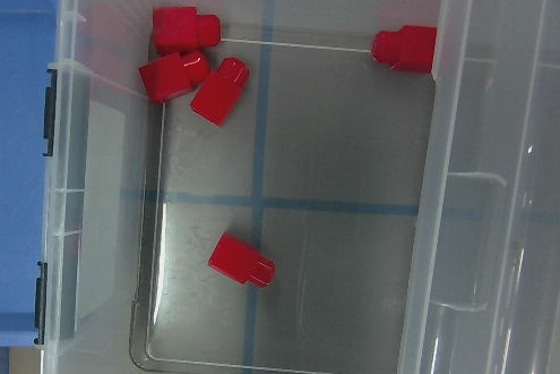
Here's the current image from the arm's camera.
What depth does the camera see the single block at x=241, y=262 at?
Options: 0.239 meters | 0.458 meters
0.458 meters
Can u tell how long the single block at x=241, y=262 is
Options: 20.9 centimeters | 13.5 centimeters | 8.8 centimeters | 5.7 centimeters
5.7 centimeters
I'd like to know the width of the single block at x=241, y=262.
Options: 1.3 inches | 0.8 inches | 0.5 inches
1.3 inches
